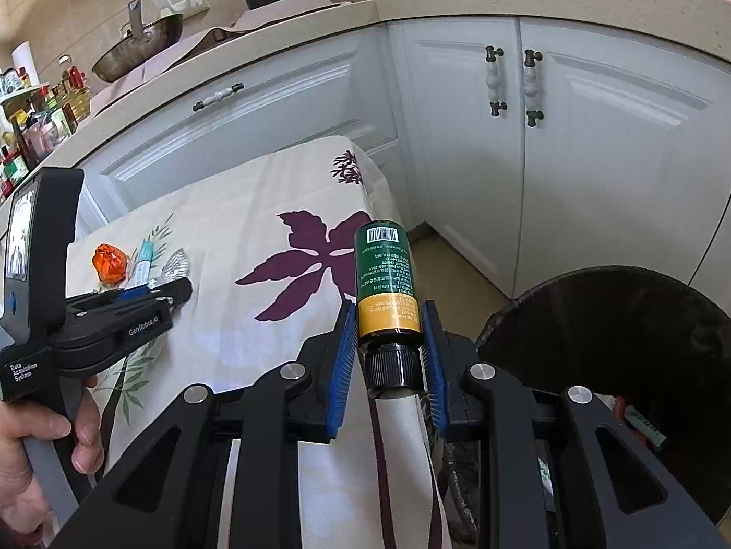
Q1. For my lab report, what is the width of the small dark bottle at [389, 312]? Answer in a sentence.
A1. My estimate is 2.1 centimetres.

Q2. Report the point-to-point distance between the small dark bottle at [389, 312] and the black trash bin at [633, 333]. Tell me briefly.
A2. About 28.5 centimetres, straight-line.

